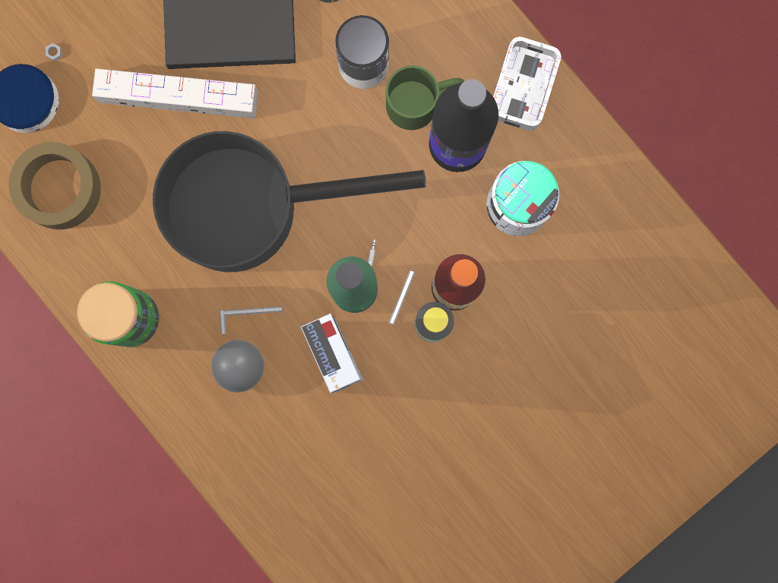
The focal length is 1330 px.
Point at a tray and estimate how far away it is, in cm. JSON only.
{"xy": [526, 83], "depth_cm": 173.6}
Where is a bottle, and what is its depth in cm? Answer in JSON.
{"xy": [458, 282], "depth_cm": 148.9}
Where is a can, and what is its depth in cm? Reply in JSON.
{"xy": [362, 51], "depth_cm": 161.8}
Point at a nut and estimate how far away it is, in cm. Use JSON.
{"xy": [57, 55], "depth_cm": 173.1}
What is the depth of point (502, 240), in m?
1.724
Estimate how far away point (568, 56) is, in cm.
255.0
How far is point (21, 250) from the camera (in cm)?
172.3
